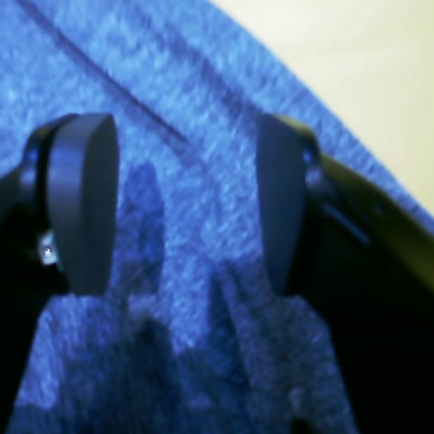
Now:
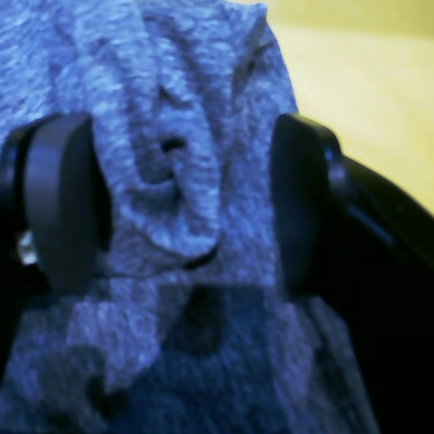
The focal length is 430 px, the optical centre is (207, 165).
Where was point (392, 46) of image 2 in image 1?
out of view
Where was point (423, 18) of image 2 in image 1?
out of view
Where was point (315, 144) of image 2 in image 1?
on the gripper
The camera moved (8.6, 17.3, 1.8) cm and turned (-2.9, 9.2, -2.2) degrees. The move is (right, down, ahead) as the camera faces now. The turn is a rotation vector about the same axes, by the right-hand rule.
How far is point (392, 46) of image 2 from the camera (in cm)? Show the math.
Same point in image 1: out of view, so can't triangulate
Depth ≈ 14.6 cm
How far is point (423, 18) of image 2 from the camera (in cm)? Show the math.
Same point in image 1: out of view, so can't triangulate
Depth ≈ 14.9 cm
